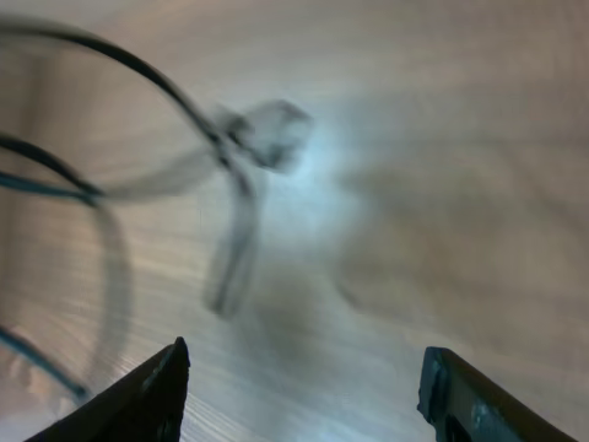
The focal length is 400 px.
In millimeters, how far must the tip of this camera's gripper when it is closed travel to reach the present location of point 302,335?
282

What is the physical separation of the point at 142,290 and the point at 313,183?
0.298 metres

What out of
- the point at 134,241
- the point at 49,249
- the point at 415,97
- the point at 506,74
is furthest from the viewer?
the point at 49,249

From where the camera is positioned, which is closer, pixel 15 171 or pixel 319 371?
pixel 319 371

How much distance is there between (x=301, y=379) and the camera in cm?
36.3

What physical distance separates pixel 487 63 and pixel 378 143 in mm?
101

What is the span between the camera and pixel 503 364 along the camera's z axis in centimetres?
26.2

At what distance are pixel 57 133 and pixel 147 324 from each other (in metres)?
0.471

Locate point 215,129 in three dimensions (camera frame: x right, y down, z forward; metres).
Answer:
(-0.093, -0.109, 0.476)

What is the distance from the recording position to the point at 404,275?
0.312 m

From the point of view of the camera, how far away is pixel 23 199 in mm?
837

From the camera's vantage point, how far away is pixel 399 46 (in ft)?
1.101

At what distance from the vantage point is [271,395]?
1.252ft

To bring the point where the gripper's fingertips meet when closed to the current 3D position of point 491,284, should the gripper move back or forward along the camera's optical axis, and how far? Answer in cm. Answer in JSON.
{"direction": "forward", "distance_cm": 17.7}

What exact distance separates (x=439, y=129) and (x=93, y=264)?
0.548 m

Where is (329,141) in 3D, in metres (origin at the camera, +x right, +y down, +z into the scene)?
(0.033, -0.074, 0.371)

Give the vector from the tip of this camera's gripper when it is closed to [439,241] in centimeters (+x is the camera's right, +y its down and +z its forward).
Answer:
(10.7, -1.9, 20.2)

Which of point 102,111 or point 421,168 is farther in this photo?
point 102,111

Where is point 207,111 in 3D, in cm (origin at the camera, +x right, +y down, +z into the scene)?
(-10.5, -13.4, 48.8)

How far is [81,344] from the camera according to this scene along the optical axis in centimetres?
62.3

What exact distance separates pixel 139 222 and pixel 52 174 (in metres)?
0.327

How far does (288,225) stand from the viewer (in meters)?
0.391

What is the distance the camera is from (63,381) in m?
0.650

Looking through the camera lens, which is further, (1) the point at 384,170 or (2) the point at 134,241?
(2) the point at 134,241

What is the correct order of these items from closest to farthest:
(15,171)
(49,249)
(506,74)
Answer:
(506,74)
(49,249)
(15,171)

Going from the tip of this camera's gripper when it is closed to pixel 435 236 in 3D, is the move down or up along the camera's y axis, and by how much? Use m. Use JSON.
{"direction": "up", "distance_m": 0.023}

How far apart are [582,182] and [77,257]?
686mm
